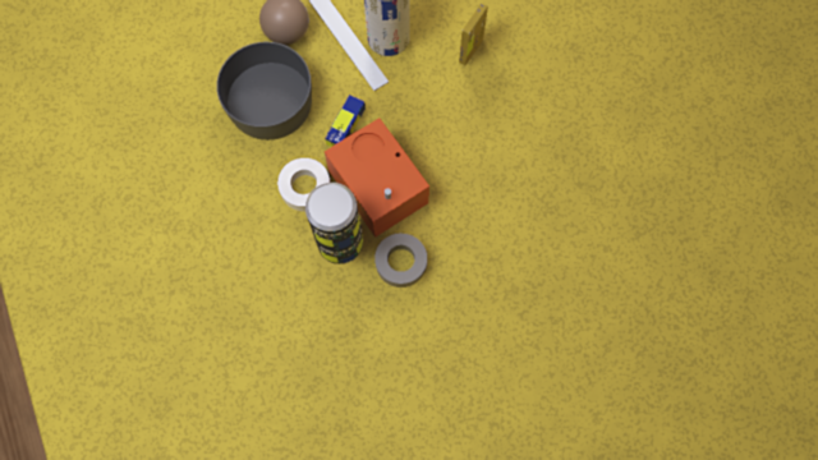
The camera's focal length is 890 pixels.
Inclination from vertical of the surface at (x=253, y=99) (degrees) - 90°
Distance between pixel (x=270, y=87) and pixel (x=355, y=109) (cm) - 11.4 cm
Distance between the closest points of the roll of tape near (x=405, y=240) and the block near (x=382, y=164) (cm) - 1.3 cm
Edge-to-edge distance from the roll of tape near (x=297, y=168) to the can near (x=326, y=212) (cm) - 2.6 cm
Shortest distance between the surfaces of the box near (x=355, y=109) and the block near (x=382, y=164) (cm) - 1.1 cm
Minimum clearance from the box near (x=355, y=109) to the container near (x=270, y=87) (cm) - 3.5 cm
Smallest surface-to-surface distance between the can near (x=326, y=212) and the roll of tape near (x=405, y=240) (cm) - 1.9 cm
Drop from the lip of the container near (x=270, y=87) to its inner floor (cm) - 4.3 cm
